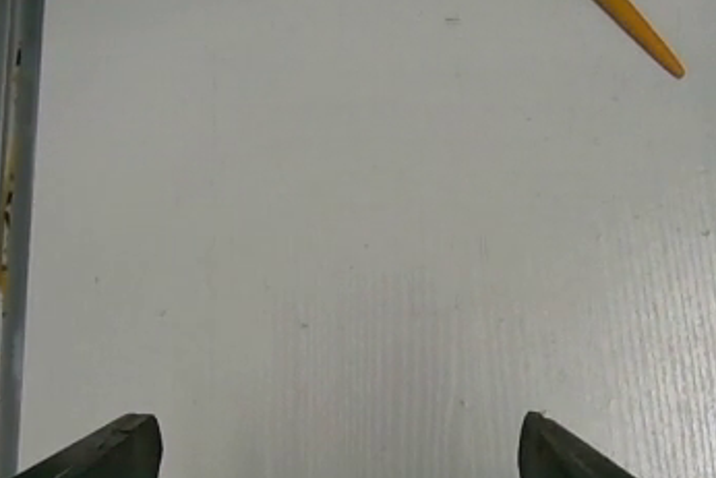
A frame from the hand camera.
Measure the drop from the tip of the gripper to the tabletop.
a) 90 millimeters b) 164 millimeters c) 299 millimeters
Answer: b
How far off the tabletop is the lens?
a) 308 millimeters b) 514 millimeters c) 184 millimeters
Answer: a
